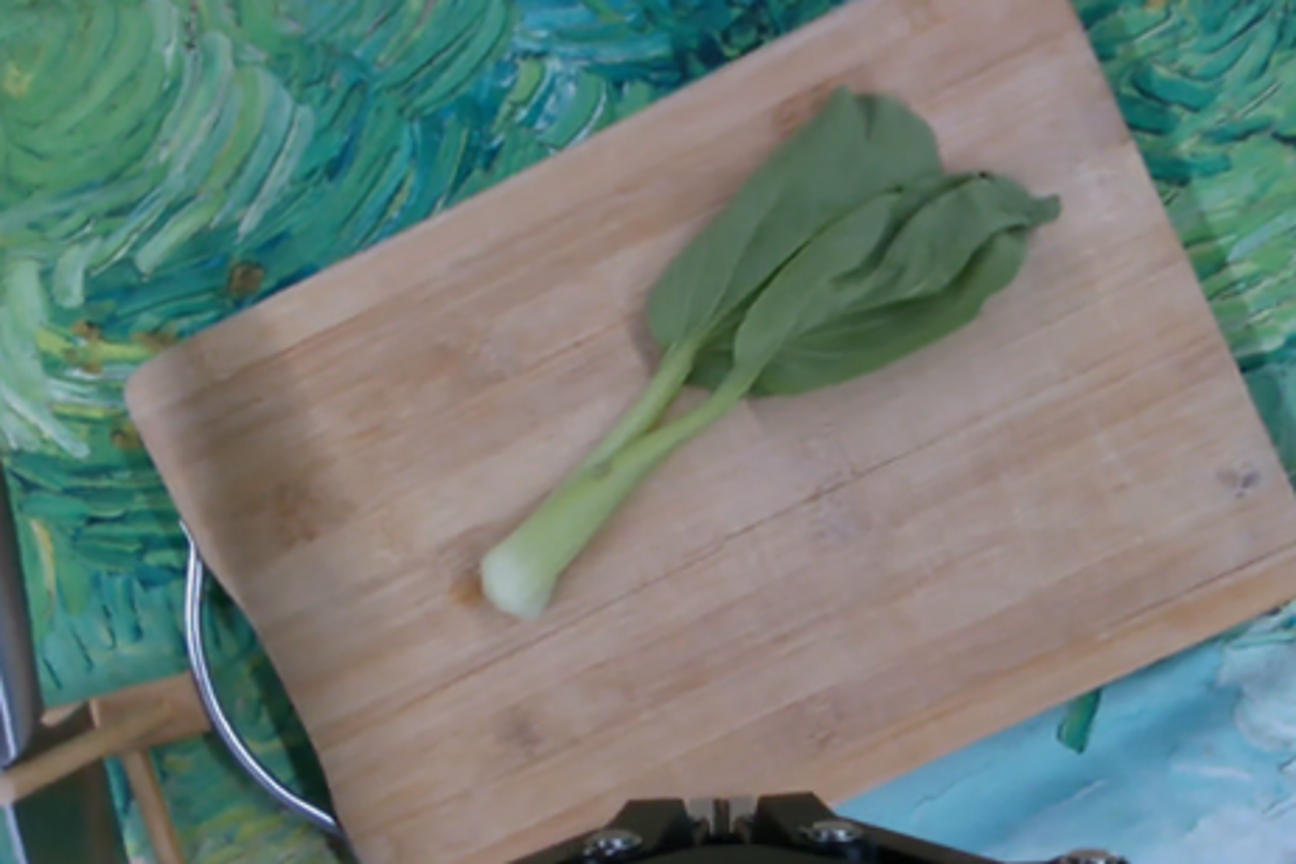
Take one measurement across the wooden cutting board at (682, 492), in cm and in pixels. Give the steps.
True span ≈ 32.7 cm
Opposite edges: (291, 688), (1179, 244)
Apparent span = √((1179 − 291)² + (688 − 244)²) = 993 px
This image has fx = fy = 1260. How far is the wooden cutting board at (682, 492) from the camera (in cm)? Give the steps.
Distance from the camera = focal length × true span ÷ apparent span = 1260 × 32.7 ÷ 993 = 41.5 cm
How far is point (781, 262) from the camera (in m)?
0.400
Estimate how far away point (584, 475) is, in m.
0.412
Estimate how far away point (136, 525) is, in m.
0.443
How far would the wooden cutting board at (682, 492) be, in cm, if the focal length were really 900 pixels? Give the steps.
Distance from the camera = focal length × true span ÷ apparent span = 900 × 32.7 ÷ 993 = 29.6 cm
